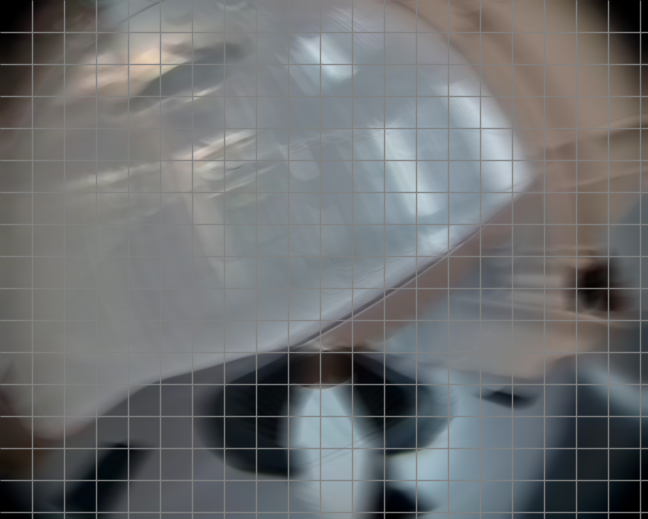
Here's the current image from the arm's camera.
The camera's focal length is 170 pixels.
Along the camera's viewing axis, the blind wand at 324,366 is 8.9 cm out.
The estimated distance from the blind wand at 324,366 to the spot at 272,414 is 4.0 cm.
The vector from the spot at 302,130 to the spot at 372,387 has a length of 18.2 cm.
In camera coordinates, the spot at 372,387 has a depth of 6.7 cm.
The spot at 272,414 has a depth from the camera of 6.3 cm.
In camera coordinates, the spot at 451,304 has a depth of 16.7 cm.
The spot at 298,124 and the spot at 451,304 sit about 24.4 cm from each other.
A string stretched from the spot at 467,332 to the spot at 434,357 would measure 7.1 cm.
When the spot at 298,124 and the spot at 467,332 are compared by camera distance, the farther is the spot at 467,332.
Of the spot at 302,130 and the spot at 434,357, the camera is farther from the spot at 434,357.
